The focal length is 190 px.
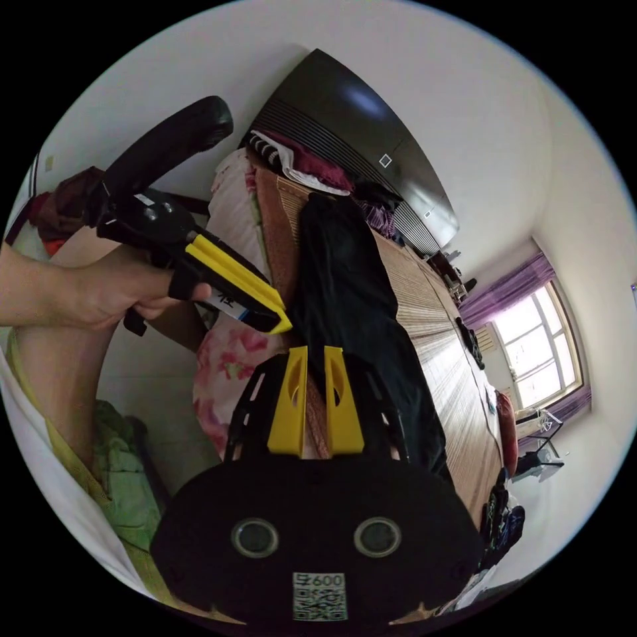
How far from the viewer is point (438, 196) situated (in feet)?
4.454

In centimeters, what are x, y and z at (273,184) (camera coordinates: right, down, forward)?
(-12.8, -43.9, 47.1)

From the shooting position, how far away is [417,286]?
912mm

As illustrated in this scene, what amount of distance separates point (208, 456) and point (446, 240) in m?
3.208

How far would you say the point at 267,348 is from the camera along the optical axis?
0.269 m

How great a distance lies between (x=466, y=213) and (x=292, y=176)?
2538 mm

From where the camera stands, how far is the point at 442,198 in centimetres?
139.1

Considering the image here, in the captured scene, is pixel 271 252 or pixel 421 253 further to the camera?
pixel 421 253

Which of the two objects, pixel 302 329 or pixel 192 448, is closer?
pixel 302 329

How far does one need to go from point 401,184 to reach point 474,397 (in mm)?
1638

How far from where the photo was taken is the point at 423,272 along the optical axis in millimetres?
1286

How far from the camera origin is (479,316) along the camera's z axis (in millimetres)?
3601

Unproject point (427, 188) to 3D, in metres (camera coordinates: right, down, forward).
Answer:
(1.043, -1.272, 1.262)

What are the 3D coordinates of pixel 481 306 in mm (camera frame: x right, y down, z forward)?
(4136, -509, 3548)

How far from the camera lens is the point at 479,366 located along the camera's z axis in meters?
1.376

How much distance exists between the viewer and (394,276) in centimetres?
72.3

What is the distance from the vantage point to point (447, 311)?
1.215 m

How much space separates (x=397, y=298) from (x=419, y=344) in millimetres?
178

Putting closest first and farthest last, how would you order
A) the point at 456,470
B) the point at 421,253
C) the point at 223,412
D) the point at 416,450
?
1. the point at 223,412
2. the point at 416,450
3. the point at 456,470
4. the point at 421,253

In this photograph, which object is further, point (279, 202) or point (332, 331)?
point (279, 202)

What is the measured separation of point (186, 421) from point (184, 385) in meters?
0.153

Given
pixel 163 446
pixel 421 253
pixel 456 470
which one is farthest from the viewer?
pixel 421 253

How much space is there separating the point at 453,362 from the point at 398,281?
0.485 m
